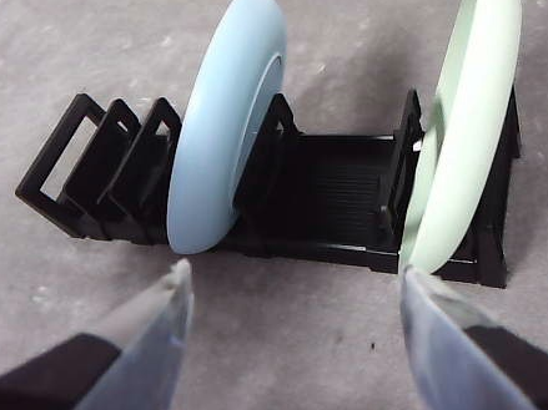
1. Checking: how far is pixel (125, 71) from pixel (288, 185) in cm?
32.0
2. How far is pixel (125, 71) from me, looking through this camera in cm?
68.1
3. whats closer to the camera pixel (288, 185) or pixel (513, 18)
pixel (513, 18)
